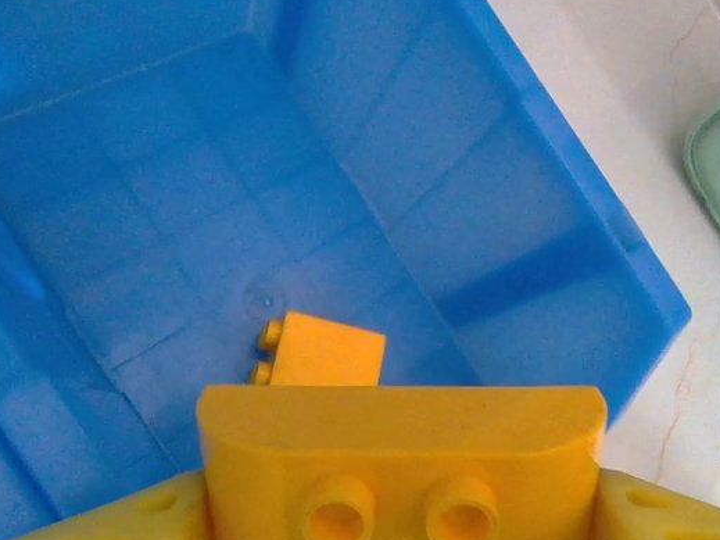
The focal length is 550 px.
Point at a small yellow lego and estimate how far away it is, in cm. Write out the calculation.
Pixel: (316, 351)
Endpoints: (261, 348), (383, 348)
Span in pixels = 383 - 261 = 122 px
True span ~ 4.8 cm
Depth = focal length * true span / span in pixels = 550 * 4.8 / 122 = 21.6 cm
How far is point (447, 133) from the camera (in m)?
0.184
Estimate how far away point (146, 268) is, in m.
0.209
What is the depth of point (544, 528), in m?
0.076
